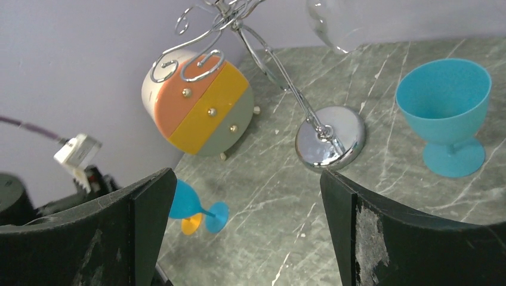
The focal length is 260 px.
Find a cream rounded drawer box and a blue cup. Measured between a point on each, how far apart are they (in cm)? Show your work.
Cream rounded drawer box: at (201, 111), depth: about 58.7 cm
Blue cup: at (443, 90), depth: about 31.4 cm
Gap across the image: about 35.5 cm
Depth gap = 58.7 - 31.4 = 27.3 cm
Total distance = sqrt(gap across the image^2 + depth gap^2) = sqrt(35.5^2 + 27.3^2) = 44.8 cm
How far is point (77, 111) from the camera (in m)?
0.655
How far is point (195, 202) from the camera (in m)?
0.538
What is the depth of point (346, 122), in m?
0.500
